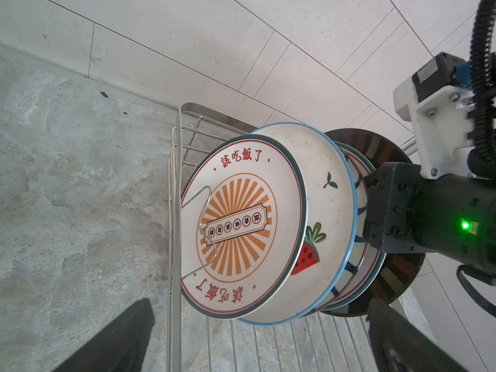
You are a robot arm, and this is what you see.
If the blue-rimmed watermelon plate @ 329,211 were pushed sideways toward the image's middle, would it go right or left? Return JSON.
Answer:
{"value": "left"}
Which way, left or right, is the wrong direction to pan the camera to centre the blue-rimmed watermelon plate @ 329,211? Return JSON.
Answer:
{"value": "left"}
